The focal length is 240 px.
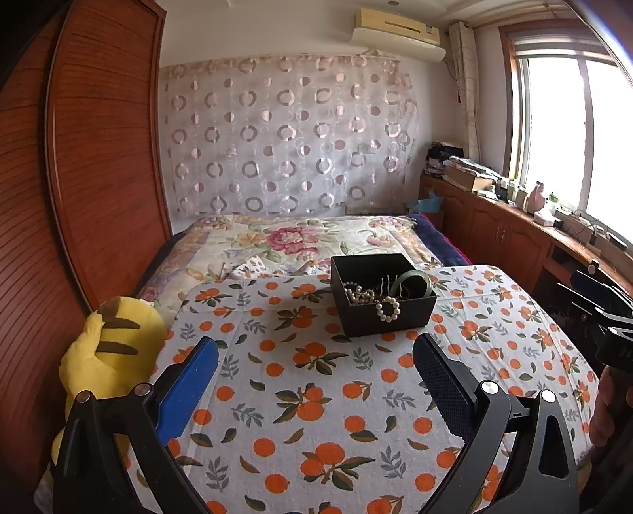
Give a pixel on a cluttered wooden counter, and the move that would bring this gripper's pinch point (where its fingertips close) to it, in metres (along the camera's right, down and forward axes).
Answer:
[514, 214], offset (1.245, -0.379, 0.989)

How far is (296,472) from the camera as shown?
165 millimetres

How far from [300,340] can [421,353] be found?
0.763 feet

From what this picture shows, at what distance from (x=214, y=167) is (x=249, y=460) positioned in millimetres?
2184

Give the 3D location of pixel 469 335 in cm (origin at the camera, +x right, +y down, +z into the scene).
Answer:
(23.4, 10.1, 31.0)

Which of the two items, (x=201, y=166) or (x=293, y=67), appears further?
(x=201, y=166)

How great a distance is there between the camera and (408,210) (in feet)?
6.61

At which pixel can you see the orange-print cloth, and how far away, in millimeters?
(317, 395), 243 millimeters

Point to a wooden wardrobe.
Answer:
(91, 158)

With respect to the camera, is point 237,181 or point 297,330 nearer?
point 297,330

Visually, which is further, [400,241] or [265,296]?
[400,241]

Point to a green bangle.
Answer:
[414, 283]

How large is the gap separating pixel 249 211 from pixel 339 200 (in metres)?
0.84

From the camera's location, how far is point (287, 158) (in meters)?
1.95

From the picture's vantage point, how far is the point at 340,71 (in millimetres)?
1580

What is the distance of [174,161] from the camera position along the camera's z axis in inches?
69.87

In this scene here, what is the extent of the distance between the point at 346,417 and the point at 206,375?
0.18 m

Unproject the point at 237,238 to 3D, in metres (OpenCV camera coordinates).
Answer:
(-0.412, -0.160, 1.232)

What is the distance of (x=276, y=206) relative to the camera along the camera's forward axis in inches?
84.64

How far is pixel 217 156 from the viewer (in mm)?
1841

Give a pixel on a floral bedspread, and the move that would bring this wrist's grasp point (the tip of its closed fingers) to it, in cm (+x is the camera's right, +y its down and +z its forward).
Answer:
(285,241), offset (-15.5, -17.2, 108.9)

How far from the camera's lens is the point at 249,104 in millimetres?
1655

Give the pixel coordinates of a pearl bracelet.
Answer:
(388, 308)
